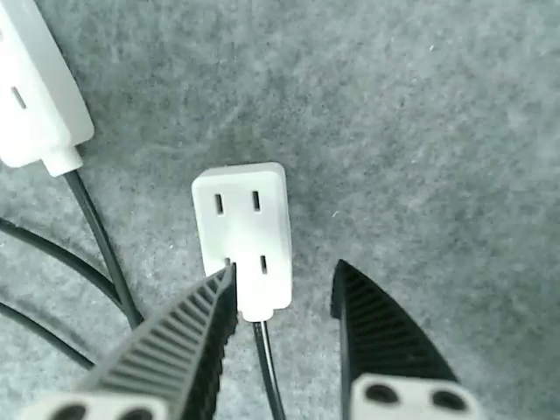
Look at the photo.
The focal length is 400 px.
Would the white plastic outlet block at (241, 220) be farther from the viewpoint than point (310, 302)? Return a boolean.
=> False
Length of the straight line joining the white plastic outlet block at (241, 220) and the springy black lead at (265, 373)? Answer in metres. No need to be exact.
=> 0.08
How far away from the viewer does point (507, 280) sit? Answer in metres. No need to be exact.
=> 0.16
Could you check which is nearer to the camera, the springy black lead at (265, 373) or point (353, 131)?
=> point (353, 131)
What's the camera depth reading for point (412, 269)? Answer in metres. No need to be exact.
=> 0.16
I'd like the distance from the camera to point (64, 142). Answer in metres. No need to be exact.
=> 0.14
